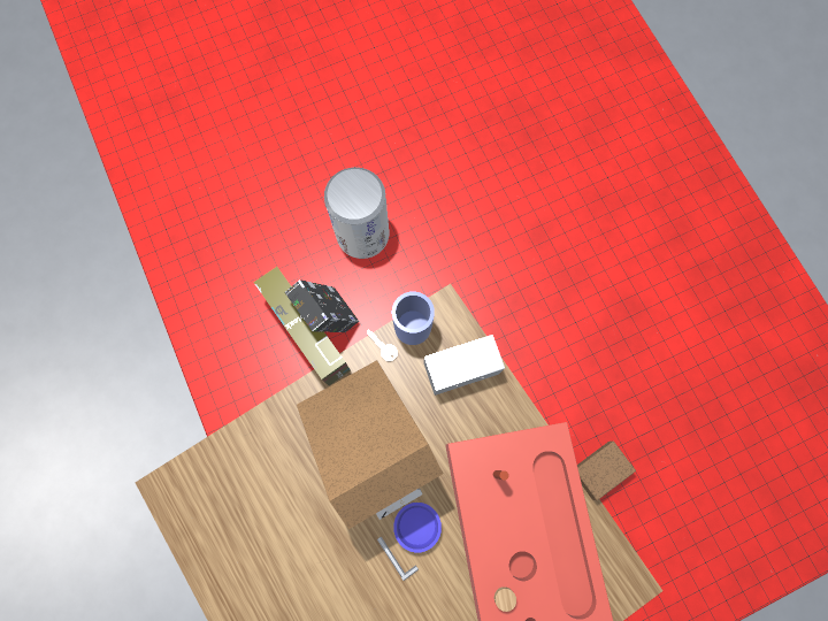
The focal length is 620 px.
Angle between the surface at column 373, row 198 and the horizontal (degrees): 0
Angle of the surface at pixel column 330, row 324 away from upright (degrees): 1
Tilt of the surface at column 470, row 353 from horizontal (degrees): 0
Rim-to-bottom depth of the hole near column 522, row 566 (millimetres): 19
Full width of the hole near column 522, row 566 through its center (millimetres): 29
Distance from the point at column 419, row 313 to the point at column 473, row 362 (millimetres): 96
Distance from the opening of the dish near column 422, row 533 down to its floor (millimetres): 13
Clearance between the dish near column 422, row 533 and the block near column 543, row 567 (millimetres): 21
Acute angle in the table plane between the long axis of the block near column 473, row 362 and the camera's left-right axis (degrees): 18
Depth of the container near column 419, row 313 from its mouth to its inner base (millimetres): 69
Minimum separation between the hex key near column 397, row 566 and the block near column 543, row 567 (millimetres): 54
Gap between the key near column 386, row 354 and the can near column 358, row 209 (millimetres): 90
